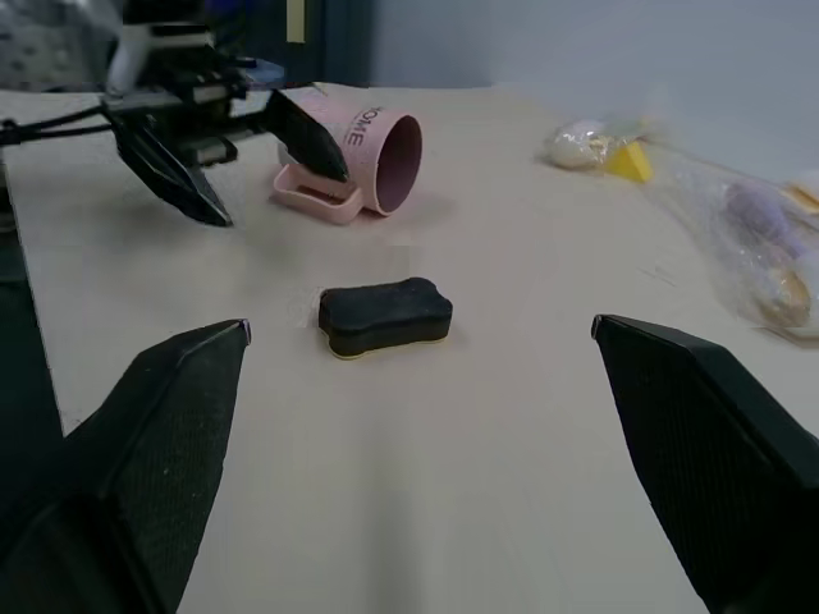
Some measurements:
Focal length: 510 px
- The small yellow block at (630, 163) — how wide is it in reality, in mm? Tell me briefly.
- The small yellow block at (630, 163) measures 38 mm across.
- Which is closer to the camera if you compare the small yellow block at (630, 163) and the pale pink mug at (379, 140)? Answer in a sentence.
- Looking at the small yellow block at (630, 163) and the pale pink mug at (379, 140), what sits nearer the lens is the pale pink mug.
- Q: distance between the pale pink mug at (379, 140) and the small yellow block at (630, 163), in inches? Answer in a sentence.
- In the real scene, the pale pink mug at (379, 140) and the small yellow block at (630, 163) are separated by 13.6 in, point to point.
